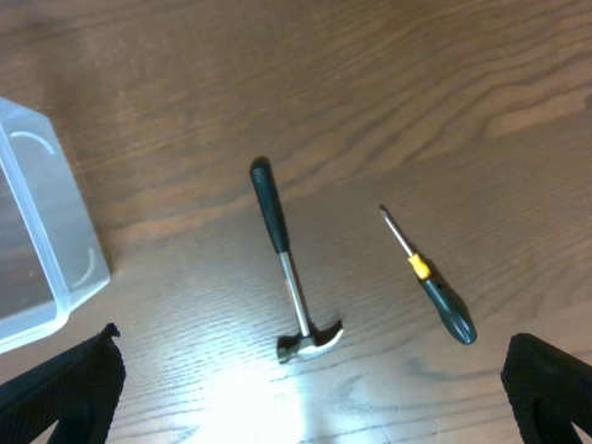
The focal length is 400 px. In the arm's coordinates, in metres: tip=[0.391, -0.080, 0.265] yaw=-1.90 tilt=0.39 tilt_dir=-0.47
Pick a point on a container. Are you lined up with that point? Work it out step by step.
Container: at (12, 267)
Spot straight below the gripper: (294, 244)
Offset right in the image ≈ -0.258 m
Offset up in the image ≈ -0.022 m
Image right, in the arm's axes = (cos(yaw), sin(yaw)) = (cos(-1.90), sin(-1.90)) = (-0.323, -0.946)
Image up, in the arm's axes = (-sin(yaw), cos(yaw)) = (0.946, -0.323)
Move = offset right × image right + offset up × image up = -0.258 × (-0.323, -0.946) + (-0.022) × (0.946, -0.323) = (0.063, 0.251) m
New position = tip + move = (0.391, -0.080) + (0.063, 0.251) = (0.454, 0.171) m
Length of the move = √(0.063² + 0.251²) = 0.259 m
Lined up (within 0.02 m)? 0.259 ≥ 0.02, so no
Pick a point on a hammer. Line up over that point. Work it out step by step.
Hammer: at (311, 343)
Spot straight below the gripper: (294, 244)
Offset right in the image ≈ 0.016 m
Offset up in the image ≈ -0.092 m
Image right, in the arm's axes = (cos(yaw), sin(yaw)) = (cos(-1.90), sin(-1.90)) = (-0.323, -0.946)
Image up, in the arm's axes = (-sin(yaw), cos(yaw)) = (0.946, -0.323)
Move = offset right × image right + offset up × image up = 0.016 × (-0.323, -0.946) + (-0.092) × (0.946, -0.323) = (-0.092, 0.015) m
New position = tip + move = (0.391, -0.080) + (-0.092, 0.015) = (0.299, -0.065) m
Length of the move = √((-0.092)² + 0.015²) = 0.093 m
Lined up already (within 0.02 m)? 0.093 ≥ 0.02, so no
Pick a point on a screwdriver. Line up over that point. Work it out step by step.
Screwdriver: at (449, 304)
Spot straight below the gripper: (294, 244)
Offset right in the image ≈ 0.143 m
Offset up in the image ≈ -0.054 m
Image right, in the arm's axes = (cos(yaw), sin(yaw)) = (cos(-1.90), sin(-1.90)) = (-0.323, -0.946)
Image up, in the arm's axes = (-sin(yaw), cos(yaw)) = (0.946, -0.323)
Move = offset right × image right + offset up × image up = 0.143 × (-0.323, -0.946) + (-0.054) × (0.946, -0.323) = (-0.097, -0.118) m
New position = tip + move = (0.391, -0.080) + (-0.097, -0.118) = (0.294, -0.198) m
Length of the move = √((-0.097)² + (-0.118)²) = 0.153 m
Lined up already (within 0.02 m)? 0.153 ≥ 0.02, so no
